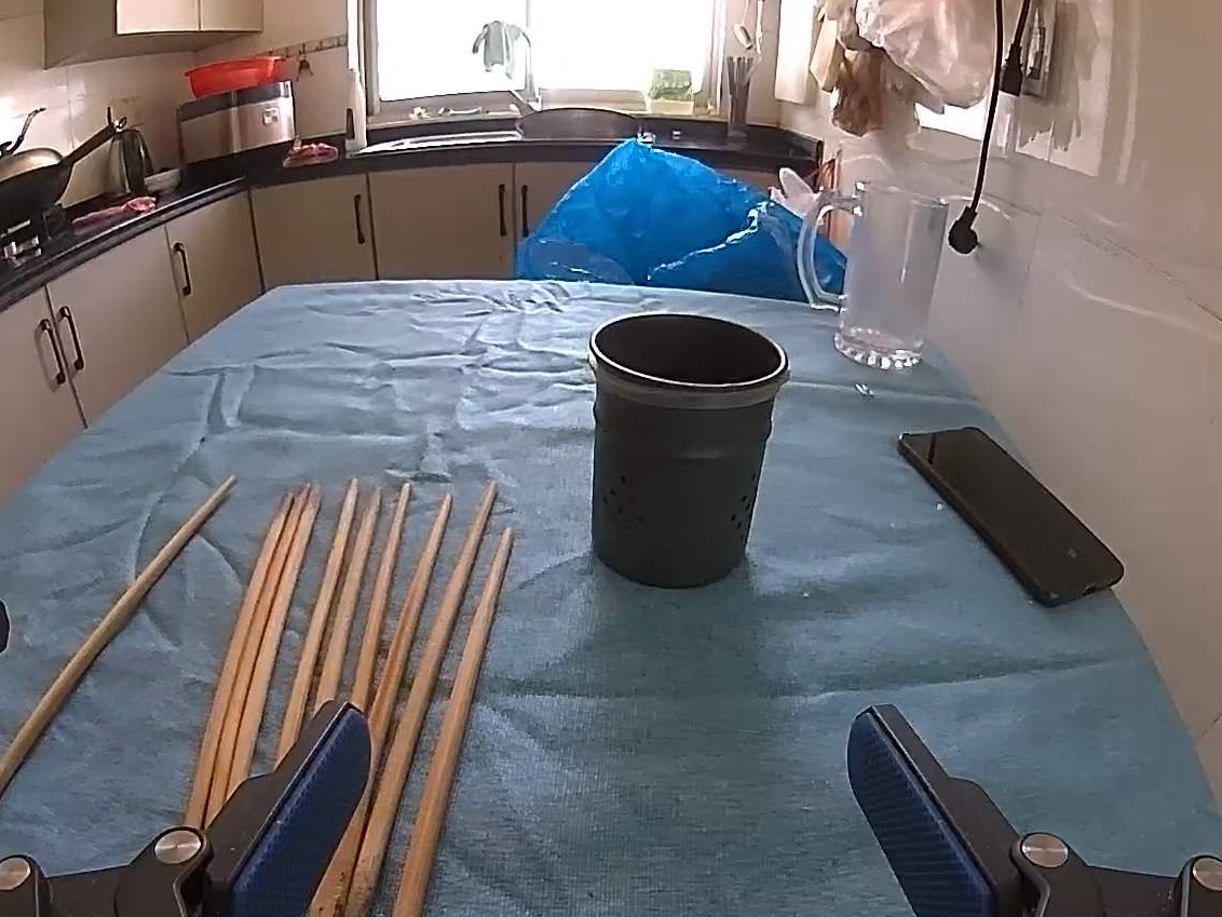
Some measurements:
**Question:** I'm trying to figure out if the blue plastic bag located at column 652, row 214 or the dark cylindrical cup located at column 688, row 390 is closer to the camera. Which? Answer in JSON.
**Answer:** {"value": "dark cylindrical cup"}

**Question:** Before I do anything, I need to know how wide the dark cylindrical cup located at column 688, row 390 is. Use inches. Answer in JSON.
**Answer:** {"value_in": 2.7}

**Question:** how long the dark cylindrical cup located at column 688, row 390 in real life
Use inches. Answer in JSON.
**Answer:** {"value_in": 4.9}

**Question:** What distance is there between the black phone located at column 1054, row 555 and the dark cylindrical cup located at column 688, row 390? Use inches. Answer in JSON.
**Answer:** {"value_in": 9.4}

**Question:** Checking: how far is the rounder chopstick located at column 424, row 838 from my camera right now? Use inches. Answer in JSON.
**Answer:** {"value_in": 7.3}

